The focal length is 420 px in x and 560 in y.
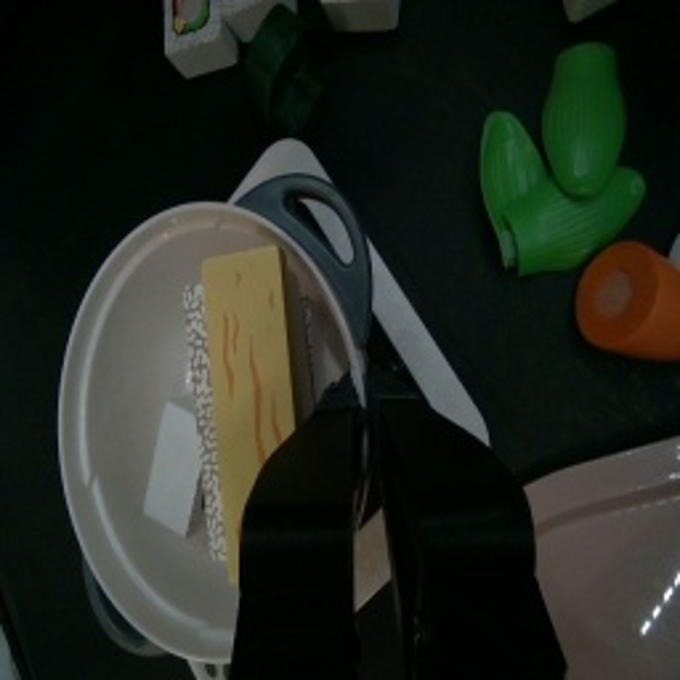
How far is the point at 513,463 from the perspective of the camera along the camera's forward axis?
0.181 m

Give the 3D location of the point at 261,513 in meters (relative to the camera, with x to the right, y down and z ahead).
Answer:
(-0.014, 0.023, 0.073)

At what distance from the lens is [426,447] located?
0.090 metres

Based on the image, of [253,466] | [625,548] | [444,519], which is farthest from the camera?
[625,548]

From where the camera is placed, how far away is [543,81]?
189 mm

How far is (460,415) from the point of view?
0.597ft

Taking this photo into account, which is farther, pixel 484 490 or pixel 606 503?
pixel 606 503

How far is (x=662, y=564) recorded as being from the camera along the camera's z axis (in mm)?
163

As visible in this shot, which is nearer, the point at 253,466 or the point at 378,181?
the point at 253,466

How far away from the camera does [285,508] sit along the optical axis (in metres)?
0.074

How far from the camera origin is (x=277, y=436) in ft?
0.366

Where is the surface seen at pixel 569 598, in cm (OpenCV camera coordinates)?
(9.5, 8.2, 17.2)

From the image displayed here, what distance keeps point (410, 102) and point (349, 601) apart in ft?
0.605

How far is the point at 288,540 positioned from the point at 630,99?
0.660 ft

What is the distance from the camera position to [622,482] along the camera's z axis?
0.544 feet

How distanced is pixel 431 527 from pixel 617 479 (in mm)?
136

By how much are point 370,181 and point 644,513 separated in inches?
6.30
